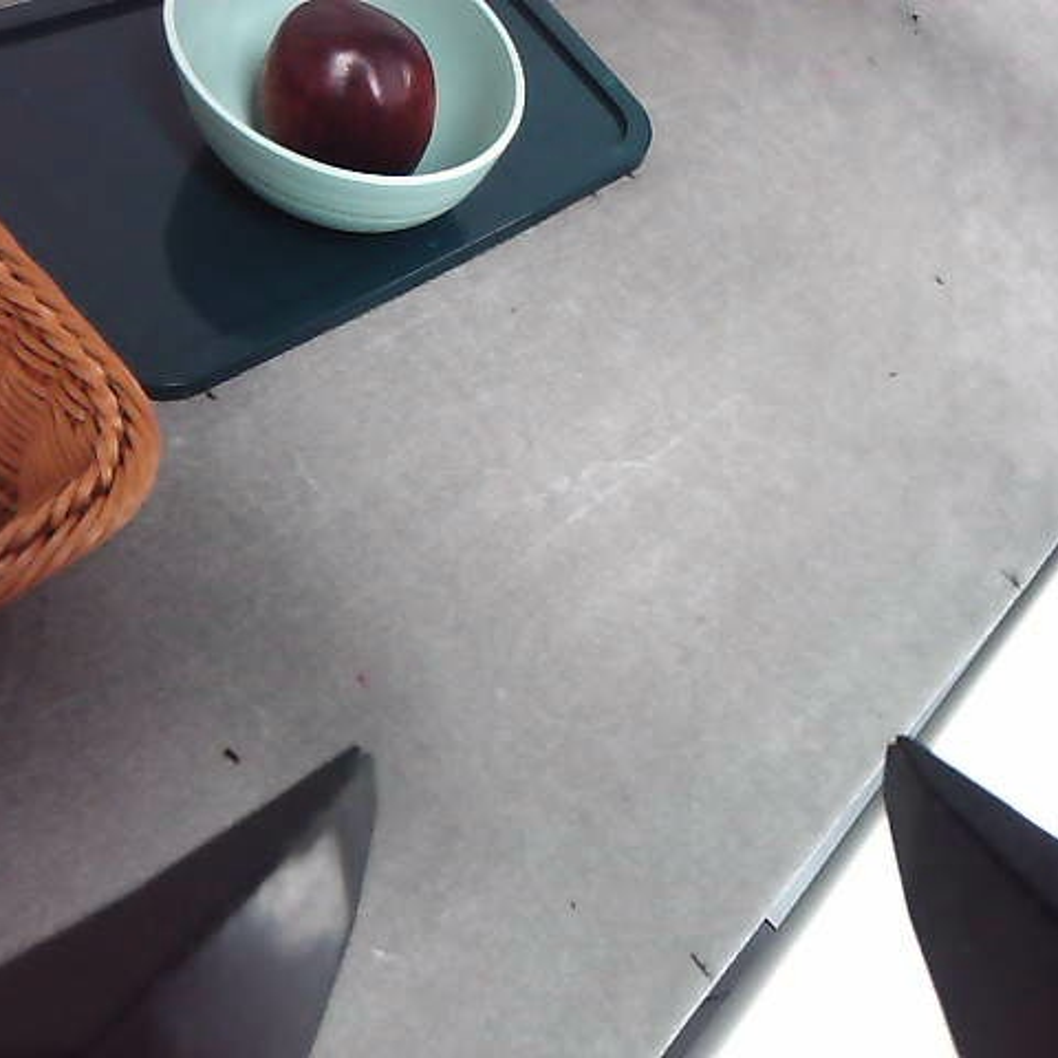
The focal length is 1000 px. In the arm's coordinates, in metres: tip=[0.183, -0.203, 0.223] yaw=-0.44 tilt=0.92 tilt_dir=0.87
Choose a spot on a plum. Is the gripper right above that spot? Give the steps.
Plum: at (349, 84)
Spot straight below the gripper: (417, 967)
Error right in the image ≈ -0.060 m
Error up in the image ≈ 0.264 m
Image right, in the arm's axes = (cos(yaw), sin(yaw)) = (cos(-0.44), sin(-0.44)) = (0.905, -0.426)
Image up, in the arm's axes = (-sin(yaw), cos(yaw)) = (0.426, 0.905)
Move = error right × image right + error up × image up = -0.060 × (0.905, -0.426) + 0.264 × (0.426, 0.905) = (0.058, 0.264) m
New position = tip + move = (0.183, -0.203) + (0.058, 0.264) = (0.241, 0.061) m
Distance to move = √(0.058² + 0.264²) = 0.270 m
Lined up (within 0.02 m)? 0.270 ≥ 0.02, so no
